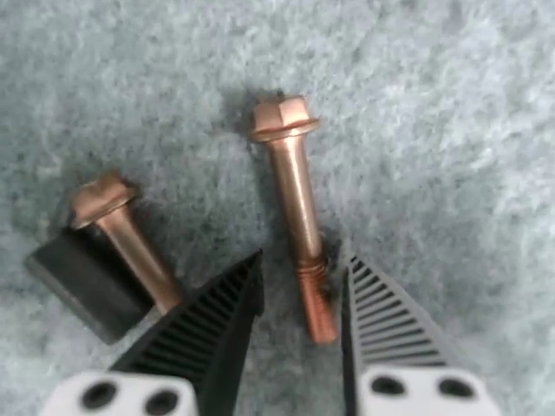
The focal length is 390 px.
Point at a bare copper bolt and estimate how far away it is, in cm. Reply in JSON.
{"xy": [99, 203], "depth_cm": 10.2}
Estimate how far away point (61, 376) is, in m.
0.127
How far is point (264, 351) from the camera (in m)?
0.125
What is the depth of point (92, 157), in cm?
11.4
